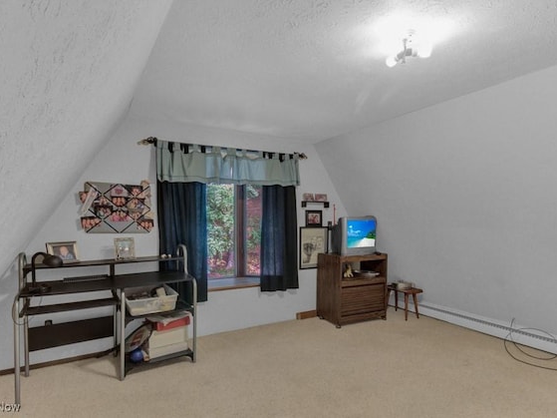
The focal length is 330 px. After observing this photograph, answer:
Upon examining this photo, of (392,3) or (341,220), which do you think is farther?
(341,220)

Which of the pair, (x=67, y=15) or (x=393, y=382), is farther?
(x=393, y=382)

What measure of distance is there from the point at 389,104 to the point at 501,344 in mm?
2563

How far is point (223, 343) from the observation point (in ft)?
11.0

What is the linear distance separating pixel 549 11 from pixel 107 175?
3.32m

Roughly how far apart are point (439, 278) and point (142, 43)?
12.3ft

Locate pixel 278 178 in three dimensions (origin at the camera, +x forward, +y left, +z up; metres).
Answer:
(3.90, 0.00, 0.36)

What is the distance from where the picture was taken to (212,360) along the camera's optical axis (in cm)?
297

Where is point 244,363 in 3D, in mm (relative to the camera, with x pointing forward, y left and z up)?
(2912, 295, -1350)

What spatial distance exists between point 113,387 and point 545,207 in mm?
3657

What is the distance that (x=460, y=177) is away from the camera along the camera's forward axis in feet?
9.99

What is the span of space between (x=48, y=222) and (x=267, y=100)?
215 cm

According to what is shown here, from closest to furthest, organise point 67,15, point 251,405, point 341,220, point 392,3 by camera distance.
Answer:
point 67,15, point 392,3, point 251,405, point 341,220

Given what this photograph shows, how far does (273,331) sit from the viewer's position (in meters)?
3.68

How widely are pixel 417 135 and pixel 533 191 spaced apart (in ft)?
3.39

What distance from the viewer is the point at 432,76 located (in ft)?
7.37

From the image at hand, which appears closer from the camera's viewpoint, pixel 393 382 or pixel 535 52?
pixel 535 52

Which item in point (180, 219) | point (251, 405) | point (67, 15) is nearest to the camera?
point (67, 15)

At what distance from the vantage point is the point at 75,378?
8.75 feet

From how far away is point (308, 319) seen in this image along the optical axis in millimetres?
4096

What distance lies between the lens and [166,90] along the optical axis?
8.33 feet

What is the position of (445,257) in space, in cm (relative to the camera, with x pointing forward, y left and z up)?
(366, -186, -54)

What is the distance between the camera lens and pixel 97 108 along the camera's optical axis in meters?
1.43
